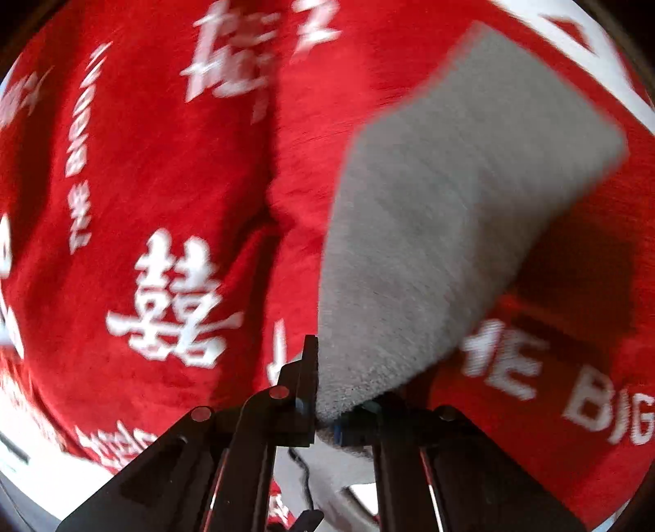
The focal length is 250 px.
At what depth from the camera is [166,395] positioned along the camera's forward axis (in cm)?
35.0

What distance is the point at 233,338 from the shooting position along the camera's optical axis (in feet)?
1.177

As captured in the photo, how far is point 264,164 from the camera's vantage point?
0.294 metres

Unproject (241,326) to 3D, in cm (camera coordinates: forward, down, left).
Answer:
(35.7, 7.1, 12.0)

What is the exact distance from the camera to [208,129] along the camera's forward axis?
25.9 cm

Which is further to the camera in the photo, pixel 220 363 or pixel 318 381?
pixel 220 363

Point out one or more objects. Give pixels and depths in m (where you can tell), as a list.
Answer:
- grey sleeve (430, 228)
- red blanket (143, 184): 0.264 m

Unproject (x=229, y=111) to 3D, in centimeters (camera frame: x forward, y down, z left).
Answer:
(25.8, -21.7, 11.9)

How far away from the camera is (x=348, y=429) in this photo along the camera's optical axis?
0.224 ft

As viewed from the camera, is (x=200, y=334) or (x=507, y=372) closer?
(x=507, y=372)

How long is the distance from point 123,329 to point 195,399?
6.95 inches

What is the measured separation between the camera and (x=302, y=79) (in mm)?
201

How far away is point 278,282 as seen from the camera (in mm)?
306

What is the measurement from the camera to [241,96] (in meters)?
0.253

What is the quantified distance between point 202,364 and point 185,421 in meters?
0.349

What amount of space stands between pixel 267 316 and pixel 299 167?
195 mm

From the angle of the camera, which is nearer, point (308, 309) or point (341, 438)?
point (341, 438)

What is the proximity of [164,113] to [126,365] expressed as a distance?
40.1 centimetres
